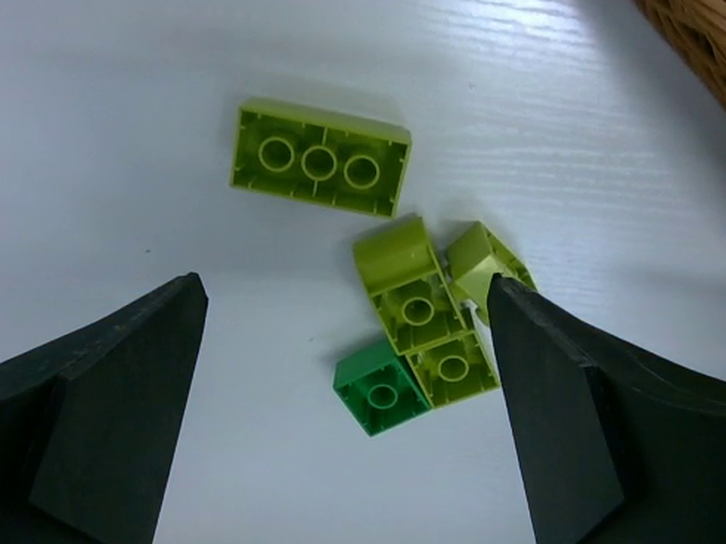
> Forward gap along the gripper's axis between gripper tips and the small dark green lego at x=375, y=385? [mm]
approximately 23 millimetres
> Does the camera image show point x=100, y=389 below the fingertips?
yes
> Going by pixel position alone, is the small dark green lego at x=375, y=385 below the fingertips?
yes
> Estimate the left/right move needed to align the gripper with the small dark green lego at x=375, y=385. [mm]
right by 9 millimetres
